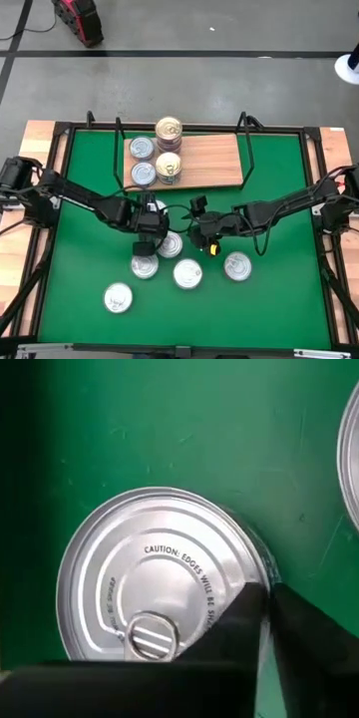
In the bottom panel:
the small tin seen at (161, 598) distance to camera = 0.117m
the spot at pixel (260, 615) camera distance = 0.078m
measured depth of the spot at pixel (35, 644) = 0.187m
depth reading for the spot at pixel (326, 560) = 0.121m
